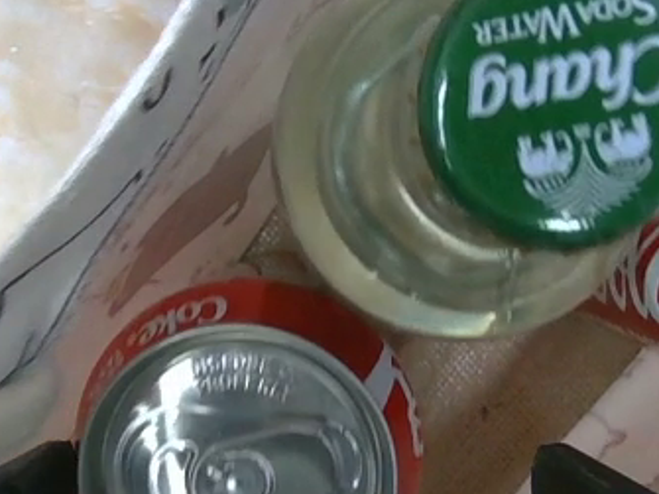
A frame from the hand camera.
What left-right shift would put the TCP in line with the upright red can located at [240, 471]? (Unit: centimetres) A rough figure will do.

left: 1cm

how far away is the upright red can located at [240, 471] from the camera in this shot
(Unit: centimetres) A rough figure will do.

approximately 12cm

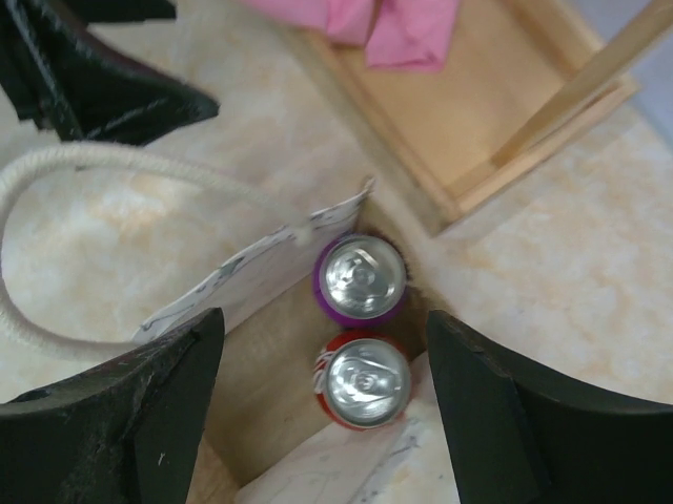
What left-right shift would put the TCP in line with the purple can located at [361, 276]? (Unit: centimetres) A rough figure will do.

right: 2cm

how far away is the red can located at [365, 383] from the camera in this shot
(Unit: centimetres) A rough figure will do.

approximately 25cm

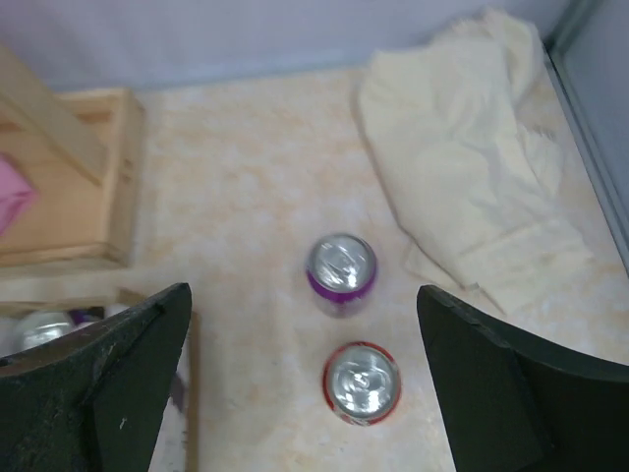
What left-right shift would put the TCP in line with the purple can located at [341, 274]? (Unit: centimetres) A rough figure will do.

right: 3cm

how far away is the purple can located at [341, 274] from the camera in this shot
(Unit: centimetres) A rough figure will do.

approximately 33cm

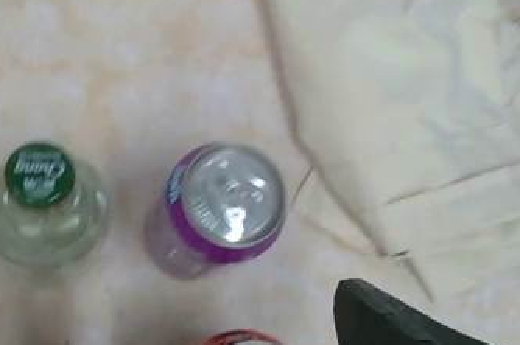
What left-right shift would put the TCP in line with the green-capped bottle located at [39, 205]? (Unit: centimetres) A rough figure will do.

left: 5cm

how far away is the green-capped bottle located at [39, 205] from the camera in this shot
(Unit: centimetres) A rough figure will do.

approximately 23cm

